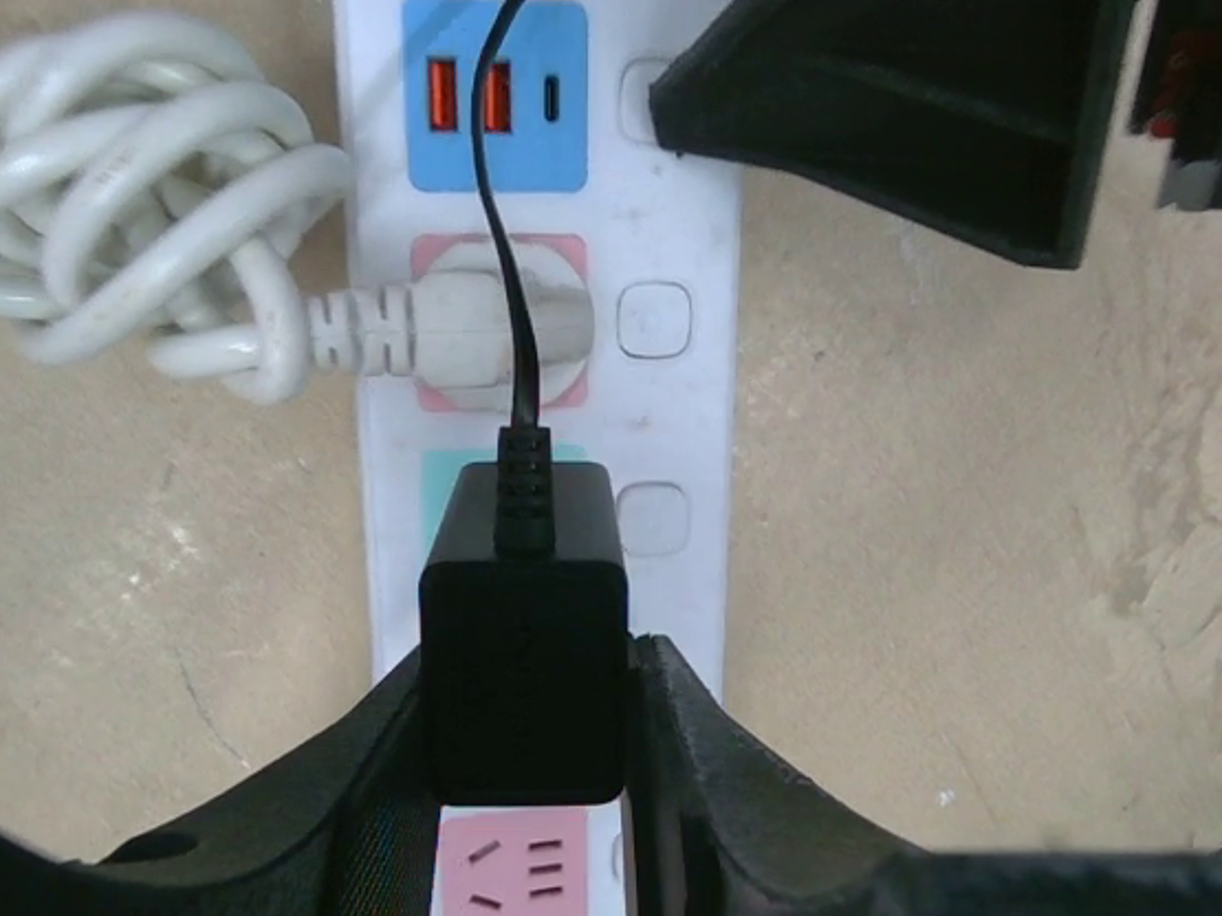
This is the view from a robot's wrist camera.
Prompt: Sorting objects by depth in ascending order, with depth measured from the camera, which comes last, the socket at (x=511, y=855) or the black adapter?
Response: The socket

Prompt: If the rule is 'grab the black adapter unless it is closer to the camera than the socket', should the black adapter be grabbed?
Response: No

Prompt: Which of the socket or the black adapter would a wiper moving downward from the image's top border reach sooner?
Response: The black adapter

